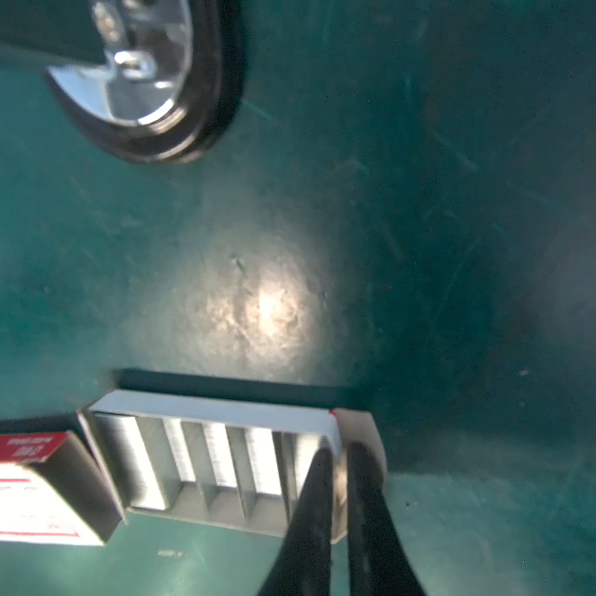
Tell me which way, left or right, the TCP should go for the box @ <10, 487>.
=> Left.
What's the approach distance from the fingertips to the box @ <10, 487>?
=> 0.7 cm.
